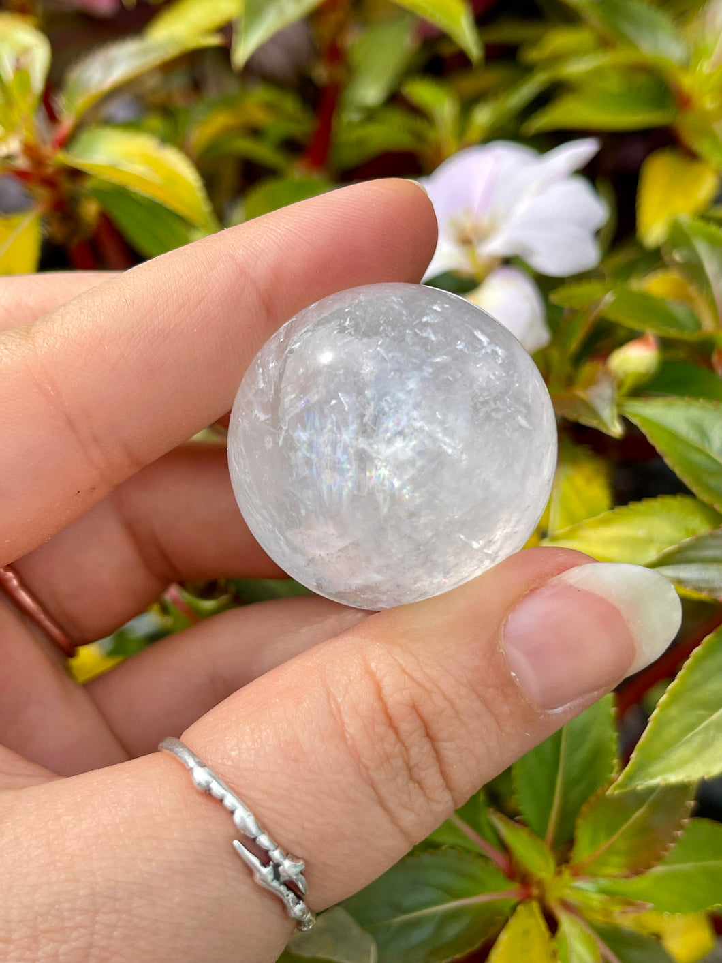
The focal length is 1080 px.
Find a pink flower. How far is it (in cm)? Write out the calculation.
Pixel: (515, 224)
Opposite edges: (511, 332), (521, 146)
Size in the image = √((521 − 511)² + (332 − 146)²) = 186 px
True size ≈ 2.7 cm
Distance from the camera = focal length × true size ÷ size in the image = 1080 × 2.7 ÷ 186 = 15.7 cm
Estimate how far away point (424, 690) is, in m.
0.109
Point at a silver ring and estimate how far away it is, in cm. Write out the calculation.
Pixel: (274, 861)
Opposite edges: (171, 736), (314, 923)
Size in the image = √((314 − 171)² + (923 − 736)²) = 235 px
True size ≈ 2.3 cm
Distance from the camera = focal length × true size ÷ size in the image = 1080 × 2.3 ÷ 235 = 10.6 cm
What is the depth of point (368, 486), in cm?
10.4
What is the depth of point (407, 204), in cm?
14.0
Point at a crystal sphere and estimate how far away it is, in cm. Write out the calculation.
Pixel: (390, 445)
Opposite edges: (242, 508), (540, 379)
Size in the image = √((540 − 242)² + (508 − 379)²) = 325 px
True size ≈ 3.2 cm
Distance from the camera = focal length × true size ÷ size in the image = 1080 × 3.2 ÷ 325 = 10.6 cm
